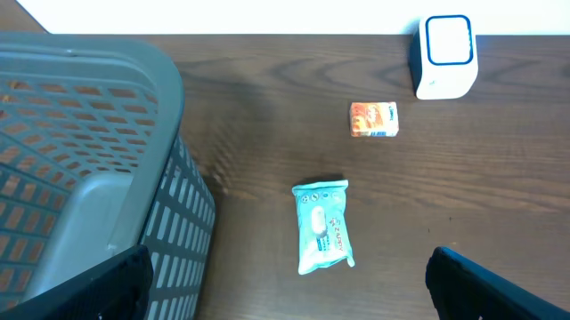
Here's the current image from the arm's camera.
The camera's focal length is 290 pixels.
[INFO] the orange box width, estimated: 8 cm
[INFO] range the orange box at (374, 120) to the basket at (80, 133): 41 cm
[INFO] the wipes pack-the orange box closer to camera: the wipes pack
